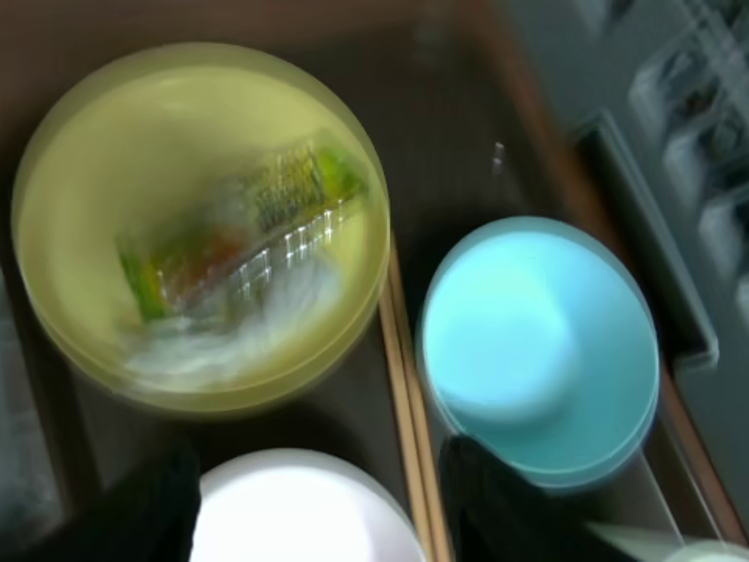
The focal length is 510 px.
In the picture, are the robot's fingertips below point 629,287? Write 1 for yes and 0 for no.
1.
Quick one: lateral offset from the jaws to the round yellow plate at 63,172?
Roughly 127 mm to the left.
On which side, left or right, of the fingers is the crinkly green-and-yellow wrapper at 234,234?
That's left.
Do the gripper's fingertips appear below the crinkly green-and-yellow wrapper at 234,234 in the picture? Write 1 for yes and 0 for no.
1.
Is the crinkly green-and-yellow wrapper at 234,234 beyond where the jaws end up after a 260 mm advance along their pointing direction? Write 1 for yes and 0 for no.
0
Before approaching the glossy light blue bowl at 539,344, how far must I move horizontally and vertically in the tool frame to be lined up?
It's 125 mm to the right and 82 mm down in the gripper's frame.
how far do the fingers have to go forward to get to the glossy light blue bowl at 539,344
Close to 168 mm.
